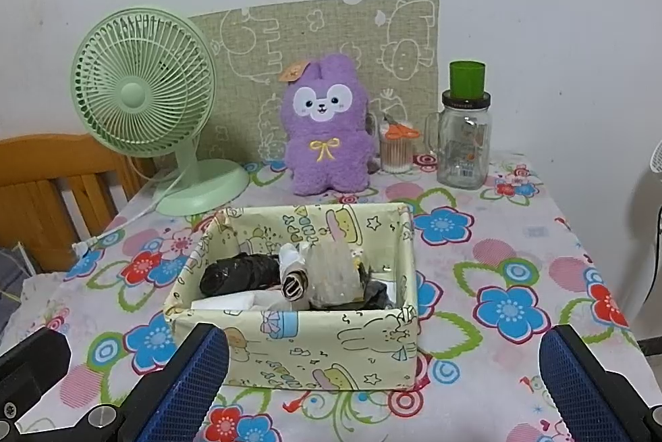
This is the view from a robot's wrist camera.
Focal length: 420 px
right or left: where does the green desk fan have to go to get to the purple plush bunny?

right

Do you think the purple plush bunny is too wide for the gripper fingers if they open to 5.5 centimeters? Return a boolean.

True

